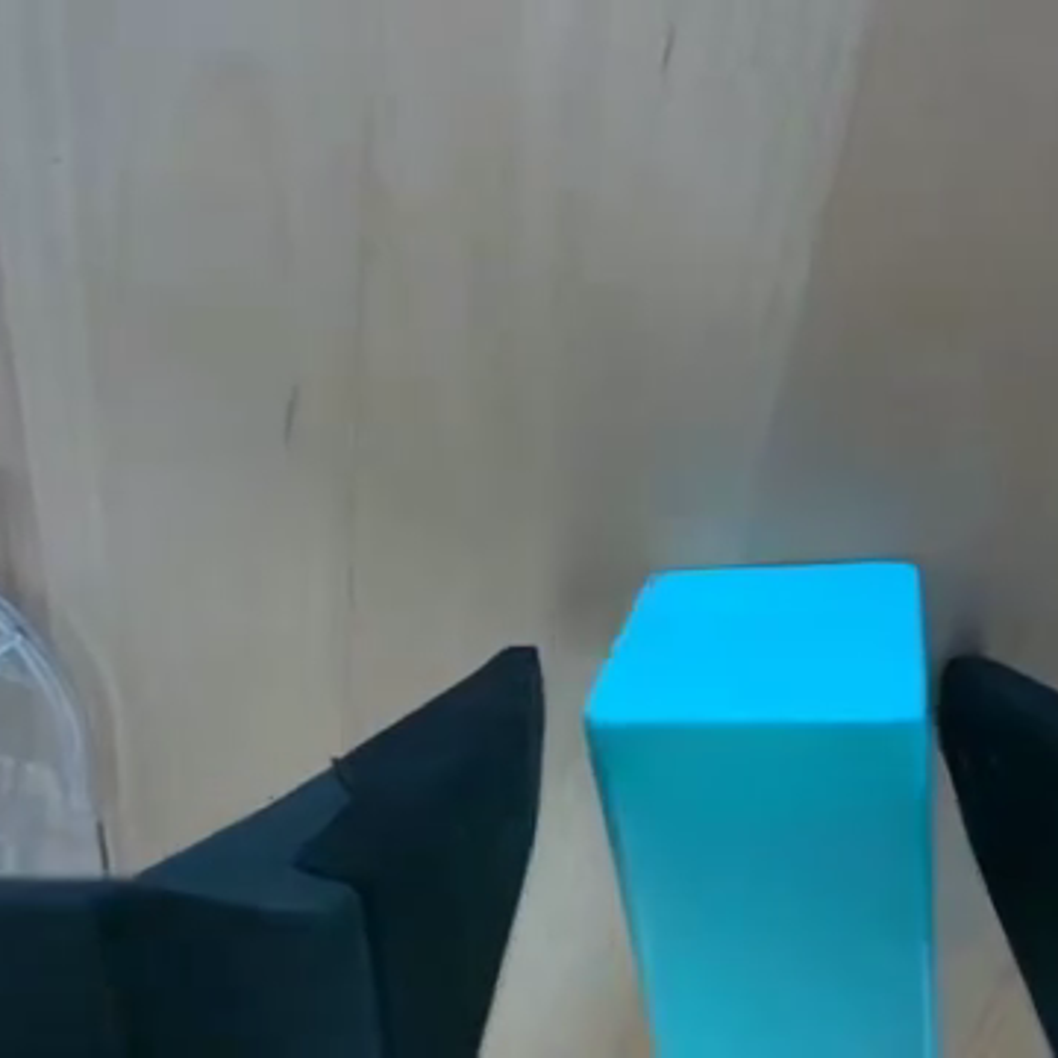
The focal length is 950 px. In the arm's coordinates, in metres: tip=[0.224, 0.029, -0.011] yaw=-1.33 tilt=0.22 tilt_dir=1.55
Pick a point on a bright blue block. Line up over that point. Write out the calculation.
Bright blue block: pixel (759, 794)
Spot straight below the gripper: (744, 705)
Gap right in the image ≈ 0.005 m
Gap up in the image ≈ 0.006 m, ignoring height (the point only appears below the landing spot because of the viewpoint)
Image right, in the arm's axes = (cos(yaw), sin(yaw)) = (cos(-1.33), sin(-1.33)) = (0.238, -0.971)
Image up, in the arm's axes = (-sin(yaw), cos(yaw)) = (0.971, 0.238)
Move = gap right × image right + gap up × image up = 0.005 × (0.238, -0.971) + 0.006 × (0.971, 0.238) = (0.007, -0.003) m
New position = tip + move = (0.224, 0.029) + (0.007, -0.003) = (0.231, 0.026) m
Length of the move = √(0.007² + (-0.003)²) = 0.008 m
Lined up to begin with (within 0.02 m)? 0.008 < 0.02, so yes
